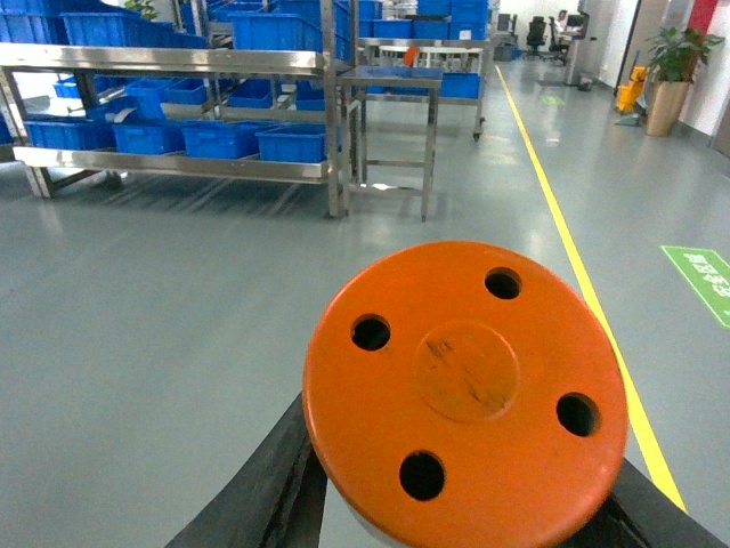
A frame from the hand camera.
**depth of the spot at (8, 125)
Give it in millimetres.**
Maybe 2634 millimetres.

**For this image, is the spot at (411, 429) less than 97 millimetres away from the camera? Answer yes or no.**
Yes

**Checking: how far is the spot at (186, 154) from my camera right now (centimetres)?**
The camera is 254.9 centimetres from the spot at (186, 154).

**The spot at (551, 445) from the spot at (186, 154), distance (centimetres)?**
Looks like 281.0 centimetres.

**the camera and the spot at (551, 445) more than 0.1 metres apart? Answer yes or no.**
No

